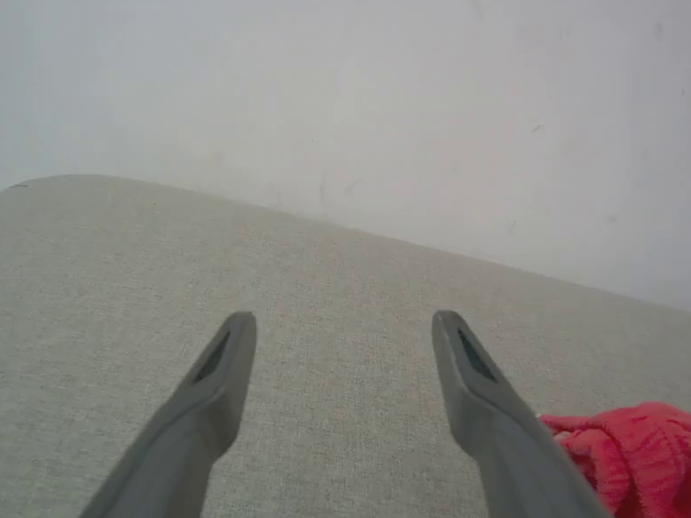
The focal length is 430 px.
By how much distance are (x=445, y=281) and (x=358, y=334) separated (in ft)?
0.399

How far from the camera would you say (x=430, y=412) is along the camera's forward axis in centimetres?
23.7

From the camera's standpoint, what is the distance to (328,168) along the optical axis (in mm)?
567

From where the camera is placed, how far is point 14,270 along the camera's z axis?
28.5cm

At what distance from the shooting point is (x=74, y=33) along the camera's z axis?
0.508 m

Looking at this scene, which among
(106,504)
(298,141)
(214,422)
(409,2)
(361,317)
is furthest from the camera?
(298,141)

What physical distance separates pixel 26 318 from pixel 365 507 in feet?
0.701

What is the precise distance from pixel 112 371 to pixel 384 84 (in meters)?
0.418

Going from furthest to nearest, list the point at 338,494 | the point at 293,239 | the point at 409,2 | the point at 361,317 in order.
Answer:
the point at 409,2 > the point at 293,239 > the point at 361,317 > the point at 338,494

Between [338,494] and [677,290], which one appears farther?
[677,290]

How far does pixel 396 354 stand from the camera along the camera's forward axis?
272 millimetres

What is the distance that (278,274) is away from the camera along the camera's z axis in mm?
328

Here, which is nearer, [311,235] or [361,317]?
[361,317]

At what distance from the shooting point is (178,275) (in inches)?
12.07

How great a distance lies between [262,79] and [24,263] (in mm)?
332

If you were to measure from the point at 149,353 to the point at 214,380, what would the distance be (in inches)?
7.17

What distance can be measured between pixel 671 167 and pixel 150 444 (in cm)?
65.1

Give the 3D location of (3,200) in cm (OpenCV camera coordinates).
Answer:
(-30.2, -5.2, 38.7)

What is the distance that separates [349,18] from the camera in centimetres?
47.5

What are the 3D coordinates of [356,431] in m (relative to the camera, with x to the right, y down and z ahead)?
(0.006, 0.087, 0.220)

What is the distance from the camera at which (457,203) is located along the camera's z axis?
57.7cm

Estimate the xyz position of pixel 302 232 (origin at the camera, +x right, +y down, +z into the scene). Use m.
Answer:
(-0.040, -0.025, 0.405)

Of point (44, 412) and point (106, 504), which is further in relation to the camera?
point (44, 412)
